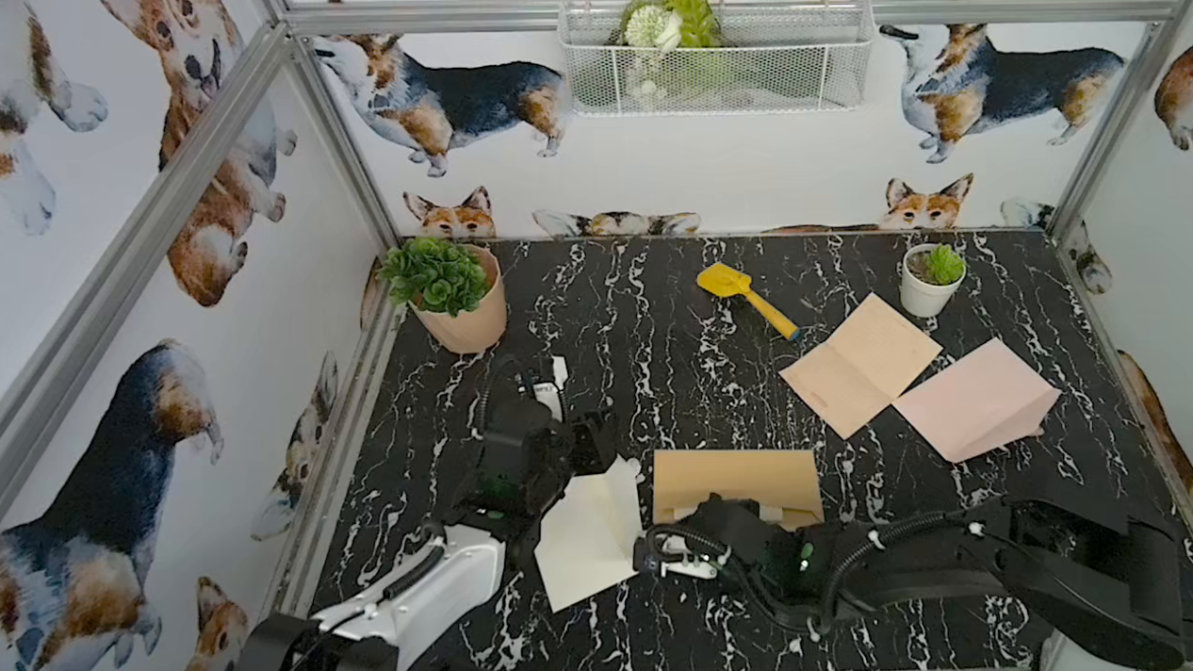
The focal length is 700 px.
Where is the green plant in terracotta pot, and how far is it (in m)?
(454, 291), 0.960 m
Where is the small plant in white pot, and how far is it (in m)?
(930, 272), 1.061 m
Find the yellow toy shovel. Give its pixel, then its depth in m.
(725, 282), 1.151 m
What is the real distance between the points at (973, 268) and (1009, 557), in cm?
80.1
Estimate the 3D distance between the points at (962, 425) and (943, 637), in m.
0.294
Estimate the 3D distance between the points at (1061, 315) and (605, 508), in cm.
78.1
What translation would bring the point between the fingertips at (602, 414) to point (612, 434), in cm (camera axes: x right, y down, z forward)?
1.9, 1.7, -4.6
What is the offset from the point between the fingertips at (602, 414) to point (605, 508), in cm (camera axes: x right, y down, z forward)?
-0.2, 13.2, 4.3
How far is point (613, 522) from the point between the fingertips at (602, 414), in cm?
14.2
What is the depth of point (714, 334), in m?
1.111
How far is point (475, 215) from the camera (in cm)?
124.2
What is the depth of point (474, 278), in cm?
99.5
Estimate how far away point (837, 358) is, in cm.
108.2
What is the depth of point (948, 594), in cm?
54.5
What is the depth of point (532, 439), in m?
0.679
